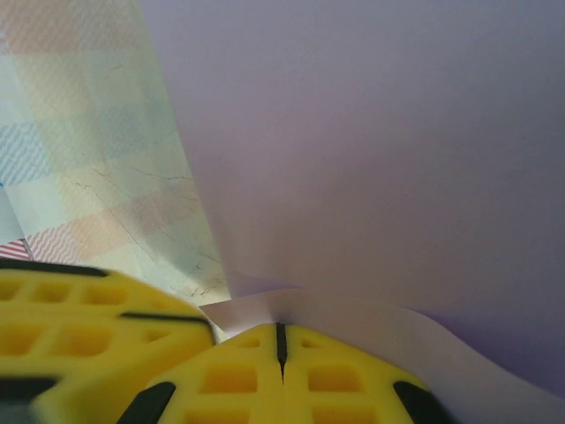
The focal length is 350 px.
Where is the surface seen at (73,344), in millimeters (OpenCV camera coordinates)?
(-44, 28, 73)

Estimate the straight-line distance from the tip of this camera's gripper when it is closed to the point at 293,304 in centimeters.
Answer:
1.5

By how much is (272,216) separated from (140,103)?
0.058m

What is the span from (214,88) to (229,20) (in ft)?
0.050

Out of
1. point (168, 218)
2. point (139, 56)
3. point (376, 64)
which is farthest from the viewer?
point (168, 218)

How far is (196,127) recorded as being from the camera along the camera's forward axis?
3.49 inches

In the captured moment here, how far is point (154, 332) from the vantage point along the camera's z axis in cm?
8.0

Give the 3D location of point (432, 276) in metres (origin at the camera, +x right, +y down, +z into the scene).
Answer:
(0.025, 0.010, 0.057)

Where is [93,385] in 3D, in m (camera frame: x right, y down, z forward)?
(-0.033, 0.031, 0.062)

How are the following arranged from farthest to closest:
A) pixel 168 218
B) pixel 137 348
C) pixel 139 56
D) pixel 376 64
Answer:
pixel 168 218
pixel 139 56
pixel 137 348
pixel 376 64

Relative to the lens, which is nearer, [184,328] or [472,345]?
[472,345]

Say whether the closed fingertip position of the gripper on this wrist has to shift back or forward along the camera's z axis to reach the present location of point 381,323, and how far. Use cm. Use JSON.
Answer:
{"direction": "back", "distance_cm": 2.4}

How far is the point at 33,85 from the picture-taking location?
7.07 inches

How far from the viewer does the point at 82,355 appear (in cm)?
7.4

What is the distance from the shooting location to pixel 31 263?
0.316ft

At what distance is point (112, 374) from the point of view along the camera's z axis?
6.5 centimetres

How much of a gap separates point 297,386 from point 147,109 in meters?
0.086

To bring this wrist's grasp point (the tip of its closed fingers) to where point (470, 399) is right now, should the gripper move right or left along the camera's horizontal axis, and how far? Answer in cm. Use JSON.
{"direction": "right", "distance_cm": 3.2}

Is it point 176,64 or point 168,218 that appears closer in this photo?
point 176,64

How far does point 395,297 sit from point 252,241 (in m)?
0.039

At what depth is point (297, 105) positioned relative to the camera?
0.063 metres

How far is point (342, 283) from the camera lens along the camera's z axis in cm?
7.2

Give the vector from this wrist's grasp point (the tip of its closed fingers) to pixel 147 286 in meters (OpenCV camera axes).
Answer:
(-0.039, -0.014, 0.006)

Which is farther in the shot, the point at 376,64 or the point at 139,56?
the point at 139,56

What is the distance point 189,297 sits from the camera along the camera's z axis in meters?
0.134
